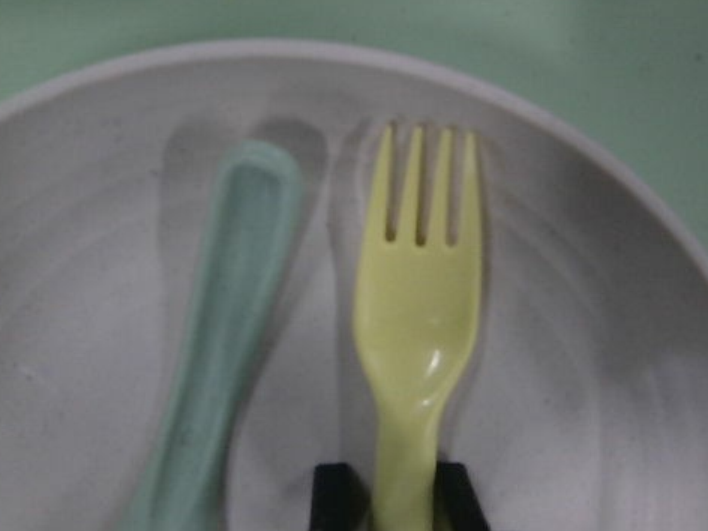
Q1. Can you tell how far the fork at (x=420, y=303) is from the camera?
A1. About 5.6 inches

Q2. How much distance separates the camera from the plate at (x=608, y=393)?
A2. About 6.0 inches

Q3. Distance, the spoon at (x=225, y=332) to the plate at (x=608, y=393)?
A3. About 3.3 inches

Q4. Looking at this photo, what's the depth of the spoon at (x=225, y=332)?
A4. About 5.7 inches

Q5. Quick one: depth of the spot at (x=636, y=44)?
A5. About 5.6 inches

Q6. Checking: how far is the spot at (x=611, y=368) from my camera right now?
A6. About 5.9 inches

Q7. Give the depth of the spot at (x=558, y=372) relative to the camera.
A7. About 6.0 inches

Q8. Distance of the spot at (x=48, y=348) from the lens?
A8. About 5.7 inches

